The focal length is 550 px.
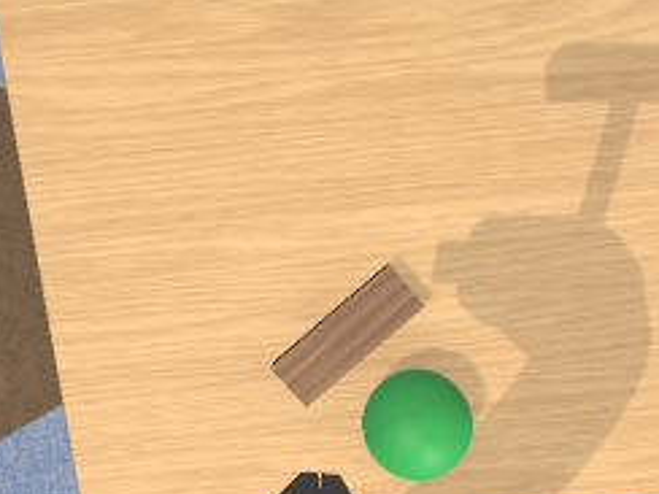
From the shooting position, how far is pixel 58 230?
377 mm

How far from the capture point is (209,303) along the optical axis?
1.230 feet

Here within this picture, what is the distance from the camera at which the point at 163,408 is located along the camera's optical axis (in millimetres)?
375

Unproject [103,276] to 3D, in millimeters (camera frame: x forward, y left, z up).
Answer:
(377, 148, -22)

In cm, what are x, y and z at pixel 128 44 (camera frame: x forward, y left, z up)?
(37.7, 12.5, 12.4)

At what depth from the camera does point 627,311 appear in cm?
36.8

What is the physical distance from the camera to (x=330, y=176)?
0.373m

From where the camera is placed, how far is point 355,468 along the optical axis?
37.2 centimetres

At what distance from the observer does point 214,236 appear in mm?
375

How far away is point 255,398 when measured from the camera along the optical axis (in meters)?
0.374

